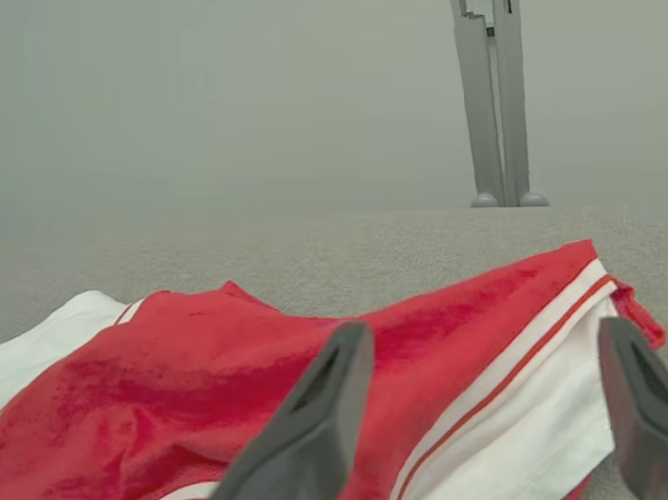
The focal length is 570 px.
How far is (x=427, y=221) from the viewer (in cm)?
46.6

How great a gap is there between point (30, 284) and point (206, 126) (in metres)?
0.416

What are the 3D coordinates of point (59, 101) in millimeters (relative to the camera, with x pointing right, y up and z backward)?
(-402, 221, -974)

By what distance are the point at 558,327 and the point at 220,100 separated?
71.6cm

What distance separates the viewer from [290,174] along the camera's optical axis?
881 mm

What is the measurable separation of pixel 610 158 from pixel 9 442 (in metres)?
0.653

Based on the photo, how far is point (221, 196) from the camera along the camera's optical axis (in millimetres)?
954

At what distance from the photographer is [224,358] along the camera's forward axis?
286 millimetres

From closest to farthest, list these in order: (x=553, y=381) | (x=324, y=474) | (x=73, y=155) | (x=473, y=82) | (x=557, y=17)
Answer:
(x=324, y=474)
(x=553, y=381)
(x=557, y=17)
(x=473, y=82)
(x=73, y=155)

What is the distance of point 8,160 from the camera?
109.0 cm

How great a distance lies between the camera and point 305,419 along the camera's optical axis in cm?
8.5

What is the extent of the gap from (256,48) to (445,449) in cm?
68.4

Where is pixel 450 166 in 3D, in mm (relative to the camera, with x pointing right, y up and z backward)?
(160, 114, -770)

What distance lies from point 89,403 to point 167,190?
704mm

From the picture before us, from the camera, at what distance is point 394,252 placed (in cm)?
42.7

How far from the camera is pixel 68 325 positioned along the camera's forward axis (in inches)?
16.58

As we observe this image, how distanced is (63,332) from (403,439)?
289 millimetres

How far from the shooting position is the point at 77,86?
945 millimetres

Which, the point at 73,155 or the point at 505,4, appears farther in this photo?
the point at 73,155

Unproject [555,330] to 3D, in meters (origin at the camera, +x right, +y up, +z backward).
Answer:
(0.094, -0.034, -0.229)

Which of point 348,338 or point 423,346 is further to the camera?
point 423,346

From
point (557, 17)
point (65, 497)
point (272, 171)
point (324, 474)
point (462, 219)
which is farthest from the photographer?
point (272, 171)

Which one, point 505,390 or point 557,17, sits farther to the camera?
point 557,17
